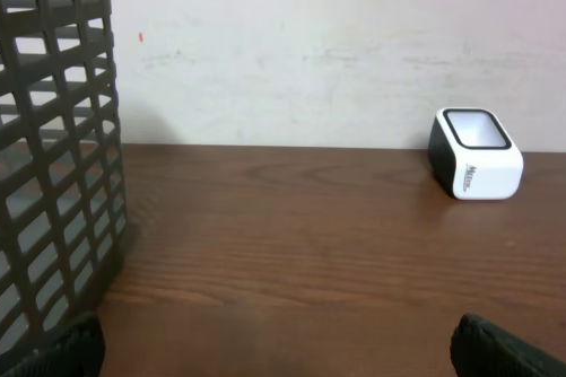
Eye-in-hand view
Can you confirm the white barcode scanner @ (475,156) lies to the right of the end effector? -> Yes.
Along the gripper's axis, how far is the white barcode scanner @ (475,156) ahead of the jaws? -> Approx. 0.352 metres.
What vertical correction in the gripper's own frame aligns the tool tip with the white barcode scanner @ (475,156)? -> Down by 0.070 metres.
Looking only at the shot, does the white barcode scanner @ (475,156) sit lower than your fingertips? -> No.
